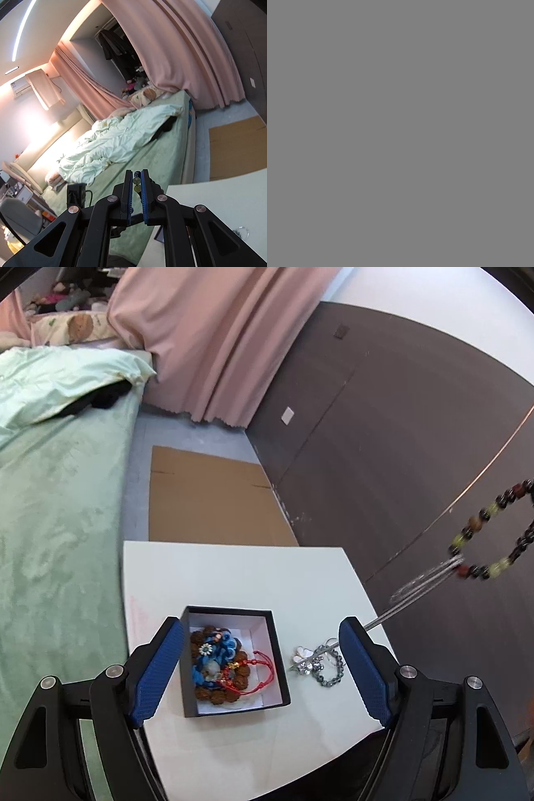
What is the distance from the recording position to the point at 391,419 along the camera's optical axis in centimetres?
81.9

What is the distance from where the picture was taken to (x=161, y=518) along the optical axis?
3.156 ft

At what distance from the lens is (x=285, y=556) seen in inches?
18.11

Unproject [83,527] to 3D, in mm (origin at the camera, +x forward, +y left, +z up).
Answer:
(302, 270, 15)

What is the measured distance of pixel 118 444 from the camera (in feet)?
1.541

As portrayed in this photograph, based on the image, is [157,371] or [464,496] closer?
[464,496]

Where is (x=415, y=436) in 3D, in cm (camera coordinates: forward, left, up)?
(73.9, -52.3, 35.4)

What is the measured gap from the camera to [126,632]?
0.824 ft

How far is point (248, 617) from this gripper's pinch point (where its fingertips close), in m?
0.175

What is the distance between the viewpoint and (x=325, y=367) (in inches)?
44.35

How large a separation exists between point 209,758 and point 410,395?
1.122 meters

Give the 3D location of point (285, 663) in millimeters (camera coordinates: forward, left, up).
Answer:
(318, -27, -180)

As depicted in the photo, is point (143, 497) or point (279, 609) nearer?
point (279, 609)

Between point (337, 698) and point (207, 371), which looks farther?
point (207, 371)

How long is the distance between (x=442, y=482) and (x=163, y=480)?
113.8 cm

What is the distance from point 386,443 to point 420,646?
733 millimetres

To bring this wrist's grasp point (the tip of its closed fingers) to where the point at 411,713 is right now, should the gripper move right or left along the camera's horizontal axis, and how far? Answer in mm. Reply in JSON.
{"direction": "right", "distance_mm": 47}

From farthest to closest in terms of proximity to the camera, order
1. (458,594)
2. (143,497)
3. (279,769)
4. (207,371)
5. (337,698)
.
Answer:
(207,371)
(143,497)
(458,594)
(337,698)
(279,769)

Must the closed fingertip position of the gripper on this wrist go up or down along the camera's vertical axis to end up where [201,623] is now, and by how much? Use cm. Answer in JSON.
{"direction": "down", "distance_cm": 6.1}

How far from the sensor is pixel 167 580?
1.048 ft

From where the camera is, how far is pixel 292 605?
393 mm

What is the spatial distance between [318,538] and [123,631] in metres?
0.973

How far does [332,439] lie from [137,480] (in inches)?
35.84

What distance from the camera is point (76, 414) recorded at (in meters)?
0.450

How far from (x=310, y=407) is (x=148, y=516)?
3.198 ft

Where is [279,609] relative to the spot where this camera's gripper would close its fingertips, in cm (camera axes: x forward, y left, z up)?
(24.9, -2.4, -7.2)

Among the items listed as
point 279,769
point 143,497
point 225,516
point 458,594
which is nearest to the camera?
point 279,769
